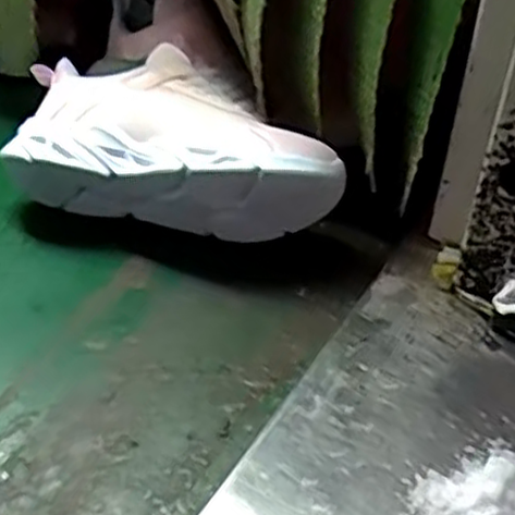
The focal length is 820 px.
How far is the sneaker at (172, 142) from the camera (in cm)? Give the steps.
Edge pixels: (16, 131), (345, 189)
Real size across the line of sight ≈ 23.8 cm
Size in pixels = √((345 − 16)² + (189 − 131)²) = 334 px
Distance = focal length × real size ÷ size in pixels = 820 × 23.8 ÷ 334 = 58.4 cm
